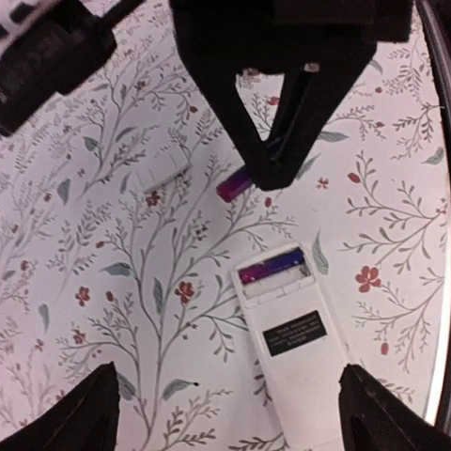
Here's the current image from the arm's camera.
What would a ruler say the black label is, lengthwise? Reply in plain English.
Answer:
My estimate is 1.4 inches.
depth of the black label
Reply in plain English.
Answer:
Roughly 7.2 inches.
